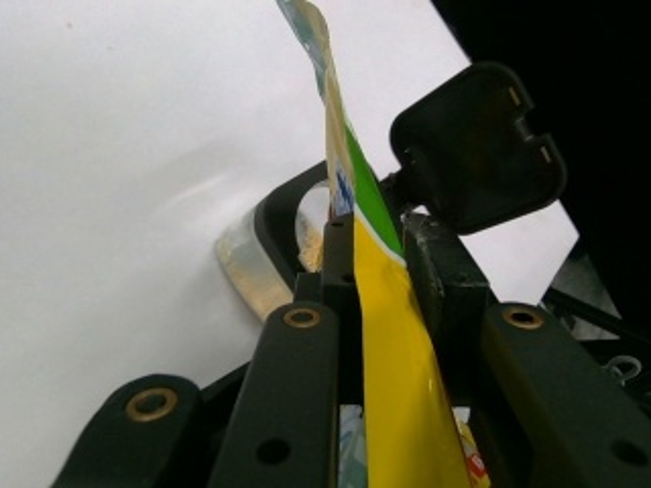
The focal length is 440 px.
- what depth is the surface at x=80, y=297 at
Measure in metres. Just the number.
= 0.230
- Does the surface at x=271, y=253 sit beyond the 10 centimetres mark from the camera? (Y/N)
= Y.
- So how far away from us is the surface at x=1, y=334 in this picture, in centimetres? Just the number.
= 21.1
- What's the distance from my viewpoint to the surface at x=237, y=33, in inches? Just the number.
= 12.2
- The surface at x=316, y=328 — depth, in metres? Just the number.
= 0.074
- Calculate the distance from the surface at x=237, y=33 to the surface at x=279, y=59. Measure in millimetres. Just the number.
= 34
